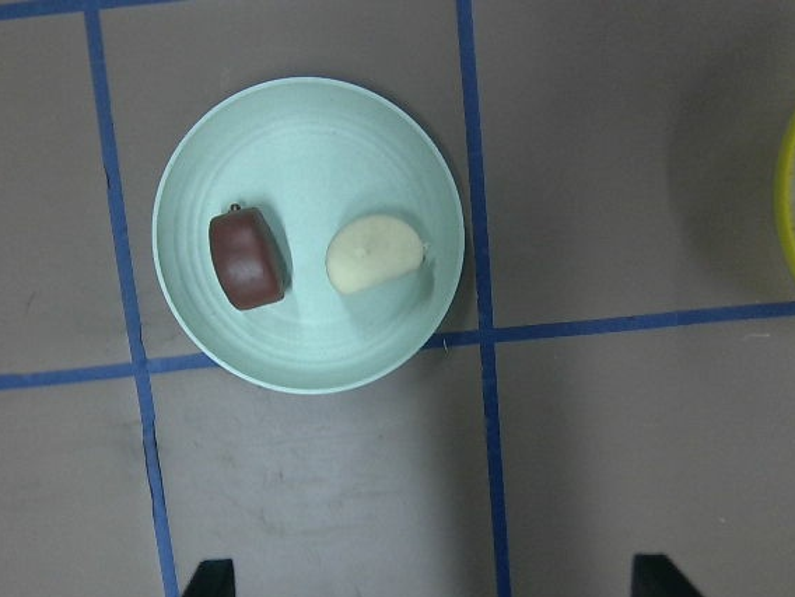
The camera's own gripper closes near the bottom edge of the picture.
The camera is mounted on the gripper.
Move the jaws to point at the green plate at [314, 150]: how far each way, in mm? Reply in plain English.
56 mm left and 153 mm up in the gripper's own frame.
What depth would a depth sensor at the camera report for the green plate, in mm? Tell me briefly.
Roughly 429 mm.
